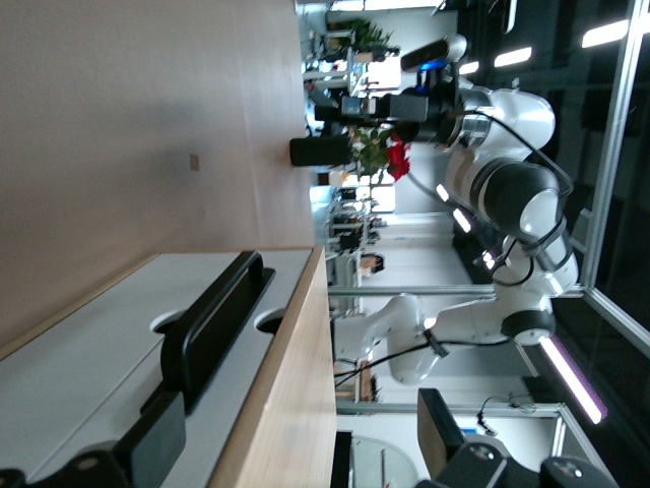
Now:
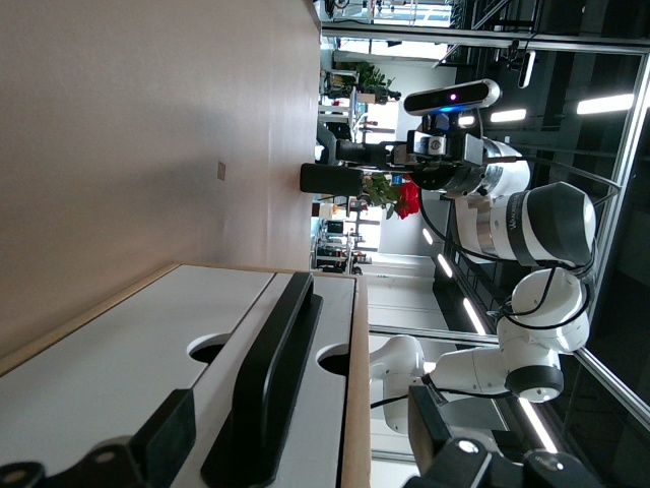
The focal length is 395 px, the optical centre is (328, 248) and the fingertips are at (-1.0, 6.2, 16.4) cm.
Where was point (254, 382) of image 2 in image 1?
[175, 344]
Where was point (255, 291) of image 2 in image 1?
[218, 270]
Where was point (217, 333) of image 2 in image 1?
[178, 310]
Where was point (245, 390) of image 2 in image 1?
[168, 350]
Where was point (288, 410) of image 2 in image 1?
[216, 363]
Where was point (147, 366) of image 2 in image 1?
[116, 342]
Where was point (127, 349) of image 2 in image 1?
[102, 331]
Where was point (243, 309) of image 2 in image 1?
[203, 288]
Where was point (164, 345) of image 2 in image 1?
[131, 324]
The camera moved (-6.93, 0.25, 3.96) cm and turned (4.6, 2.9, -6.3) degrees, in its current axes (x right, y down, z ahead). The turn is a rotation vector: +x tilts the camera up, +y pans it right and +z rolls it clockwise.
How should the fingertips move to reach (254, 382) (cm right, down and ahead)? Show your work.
Match in image 1: (175, 344)
Lens distortion: small
Without the rotation = (175, 344) rotated by (-4.6, -2.9, 6.3) degrees = (136, 361)
Shift in x = 136 - 254 = -118 px
Pixels from centre = 136 - 328 = -192 px
Depth = (focal length · move right - pixels from centre · move ahead) / shift = (395 · (-6.93) - (-192) · 3.96) / (-118) = (-2737.35 - (-760.32)) / (-118) = -1977.03 / (-118) = 16.8 cm
Right of the camera = (x - centre x) · depth / focal length = (254 - 328) · 16.8 / 395 = -3.1 cm
Down from the camera = (y - centre y) · depth / focal length = (382 - 248) · 16.8 / 395 = 5.7 cm
From the fingertips = (right, down, depth) - fingertips = (-3.1, 5.7, 16.8) - (-1.0, 6.2, 16.4) = (-2.1, -0.5, 0.4) cm
Between the fingers? maybe
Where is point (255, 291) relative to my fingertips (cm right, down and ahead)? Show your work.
Match in image 1: (218, 270)
Lens distortion: small
Without the rotation = (218, 270) rotated by (-4.6, -2.9, 6.3) degrees = (192, 289)
Shift in x = 192 - 255 = -63 px
Pixels from centre = 192 - 328 = -136 px
Depth = (focal length · move right - pixels from centre · move ahead) / shift = (395 · (-6.93) - (-136) · 3.96) / (-63) = (-2737.35 - (-538.56)) / (-63) = -2198.79 / (-63) = 34.9 cm
Right of the camera = (x - centre x) · depth / focal length = (255 - 328) · 34.9 / 395 = -6.4 cm
Down from the camera = (y - centre y) · depth / focal length = (291 - 248) · 34.9 / 395 = 3.8 cm
From the fingertips = (right, down, depth) - fingertips = (-6.4, 3.8, 34.9) - (-1.0, 6.2, 16.4) = (-5.4, -2.4, 18.5) cm
Between the fingers? no
